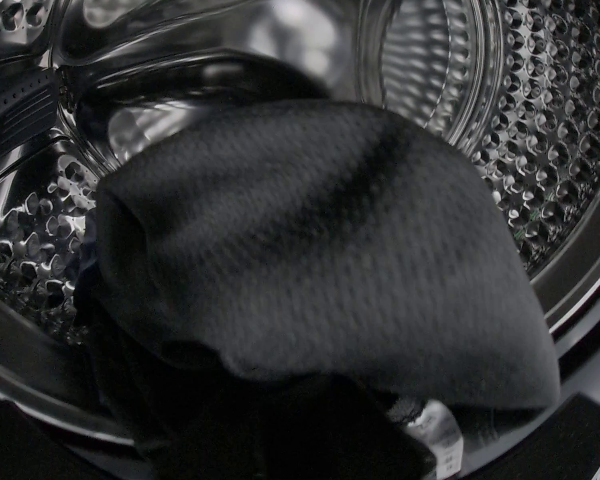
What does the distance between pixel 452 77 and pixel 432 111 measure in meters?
0.05

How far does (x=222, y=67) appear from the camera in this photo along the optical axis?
121 millimetres

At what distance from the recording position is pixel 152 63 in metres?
0.11

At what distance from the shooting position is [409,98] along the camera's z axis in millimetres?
173

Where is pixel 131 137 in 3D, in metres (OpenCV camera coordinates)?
(-0.166, -0.102, 0.154)

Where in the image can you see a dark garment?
(321, 249)

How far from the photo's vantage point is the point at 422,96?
17.6 centimetres

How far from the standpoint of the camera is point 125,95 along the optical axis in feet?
0.40

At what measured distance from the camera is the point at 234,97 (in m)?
0.14

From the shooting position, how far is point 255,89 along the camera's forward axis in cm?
13.8

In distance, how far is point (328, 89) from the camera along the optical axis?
0.15 meters

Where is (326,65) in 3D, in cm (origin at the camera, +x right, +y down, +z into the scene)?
(2.3, -13.7, 13.3)

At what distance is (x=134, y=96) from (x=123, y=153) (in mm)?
63

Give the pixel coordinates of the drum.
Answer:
[546, 88]
